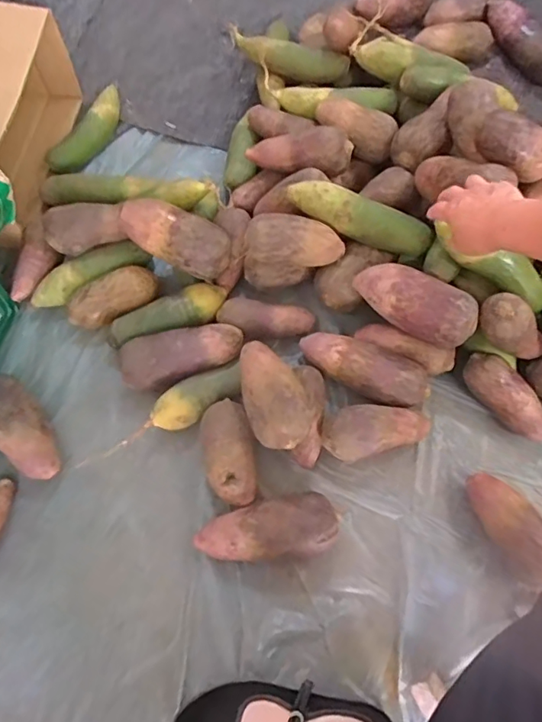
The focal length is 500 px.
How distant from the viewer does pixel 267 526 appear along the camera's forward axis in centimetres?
60.2

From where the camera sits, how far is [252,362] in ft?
2.17

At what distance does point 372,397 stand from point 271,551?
25.3 cm

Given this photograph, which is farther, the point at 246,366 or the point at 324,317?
the point at 324,317

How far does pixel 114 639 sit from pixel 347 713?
0.931 ft

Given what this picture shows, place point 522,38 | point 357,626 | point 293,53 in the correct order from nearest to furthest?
point 357,626
point 293,53
point 522,38

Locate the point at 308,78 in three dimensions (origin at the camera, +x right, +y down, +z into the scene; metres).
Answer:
(0.069, -0.518, 0.907)

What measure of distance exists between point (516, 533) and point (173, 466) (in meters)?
0.45

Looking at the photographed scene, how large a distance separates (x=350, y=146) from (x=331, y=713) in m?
0.74

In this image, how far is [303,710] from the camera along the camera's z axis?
1.721ft

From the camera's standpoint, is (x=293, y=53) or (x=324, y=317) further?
(x=293, y=53)

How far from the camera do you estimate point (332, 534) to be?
60.2 cm

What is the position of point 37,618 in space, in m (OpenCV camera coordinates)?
(-0.284, 0.313, 0.602)

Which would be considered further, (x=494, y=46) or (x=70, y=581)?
(x=494, y=46)

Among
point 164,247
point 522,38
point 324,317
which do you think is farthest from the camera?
point 522,38

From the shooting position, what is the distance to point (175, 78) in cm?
102.1

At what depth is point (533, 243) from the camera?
0.45 meters

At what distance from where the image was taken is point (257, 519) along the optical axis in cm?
60.8

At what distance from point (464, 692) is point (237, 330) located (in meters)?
0.50

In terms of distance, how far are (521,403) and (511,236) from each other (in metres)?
0.30

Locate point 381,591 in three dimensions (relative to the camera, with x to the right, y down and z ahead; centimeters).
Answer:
(14.1, 29.4, 63.2)

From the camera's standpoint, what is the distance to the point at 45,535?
2.123 feet

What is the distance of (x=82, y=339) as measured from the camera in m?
0.78
